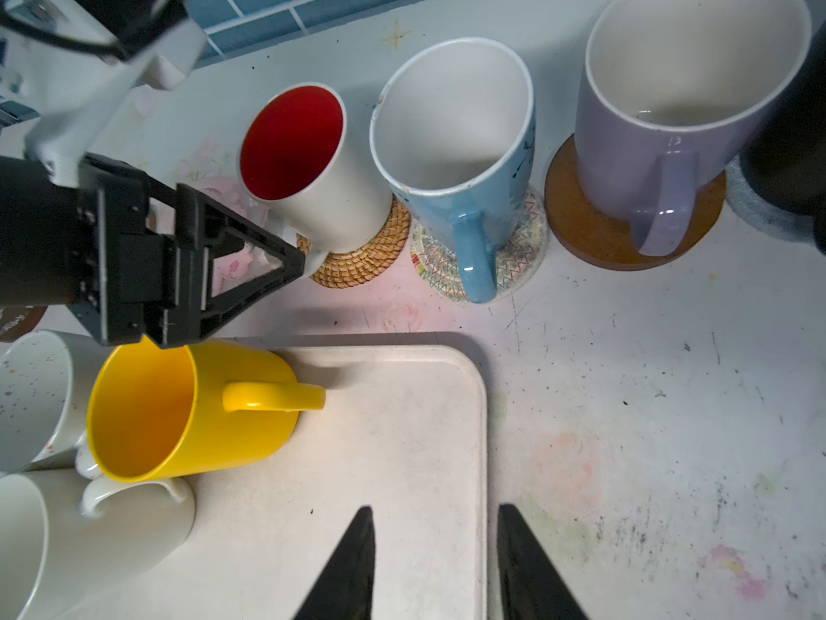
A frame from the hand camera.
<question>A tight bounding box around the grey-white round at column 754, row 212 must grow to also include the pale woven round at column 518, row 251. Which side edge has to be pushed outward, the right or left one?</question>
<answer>left</answer>
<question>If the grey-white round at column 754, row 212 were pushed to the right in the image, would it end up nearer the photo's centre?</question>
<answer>no</answer>
